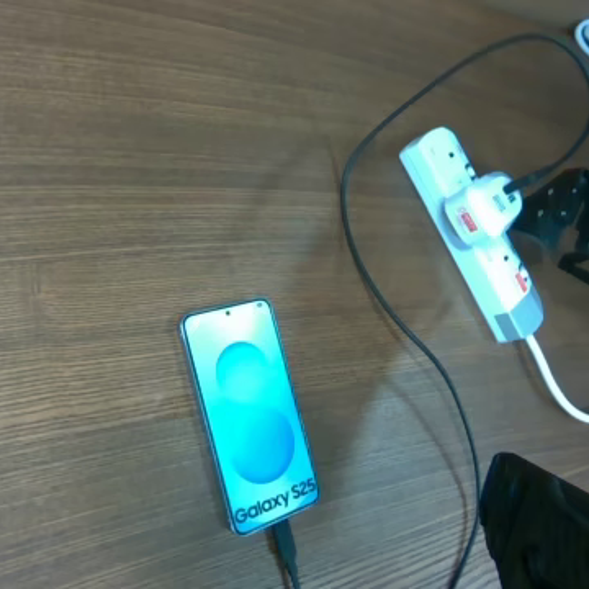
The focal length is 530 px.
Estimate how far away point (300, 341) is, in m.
0.395
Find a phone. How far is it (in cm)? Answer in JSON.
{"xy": [231, 334], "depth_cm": 36.0}
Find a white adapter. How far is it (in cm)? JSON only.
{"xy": [472, 206], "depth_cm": 43.9}
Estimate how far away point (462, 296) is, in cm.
48.5
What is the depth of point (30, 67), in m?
0.343
